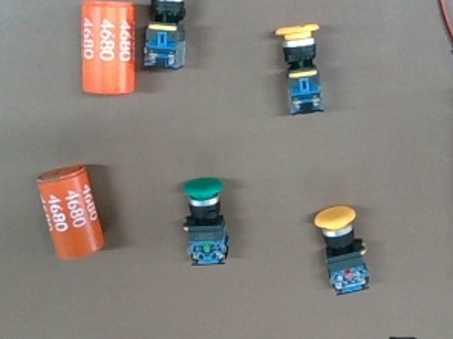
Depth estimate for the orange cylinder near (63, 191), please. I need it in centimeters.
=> 54.1 centimeters
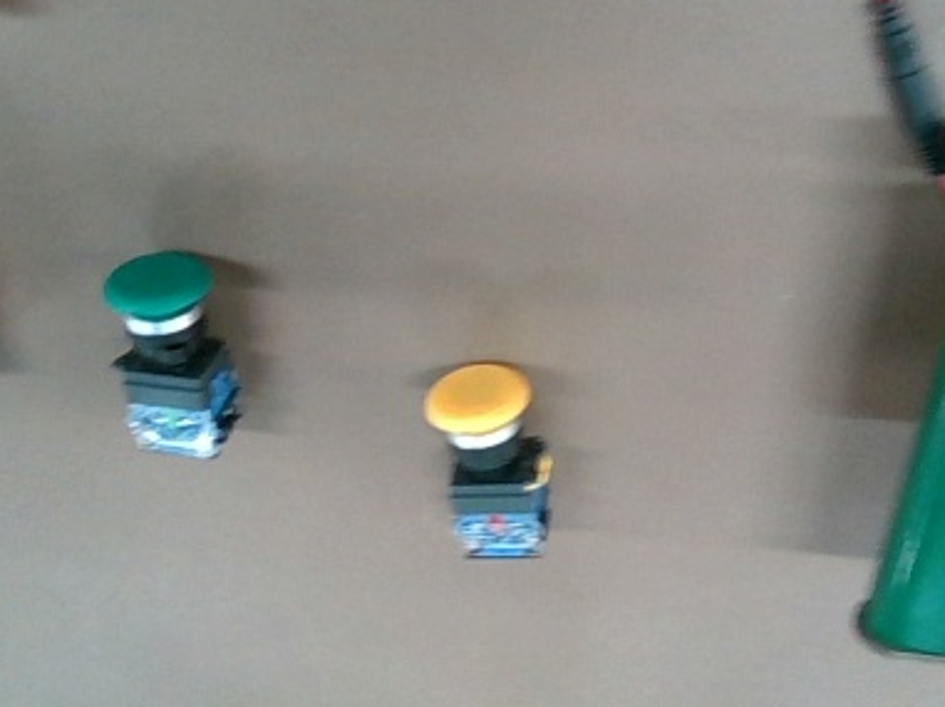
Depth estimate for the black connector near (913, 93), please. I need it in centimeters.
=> 29.8 centimeters
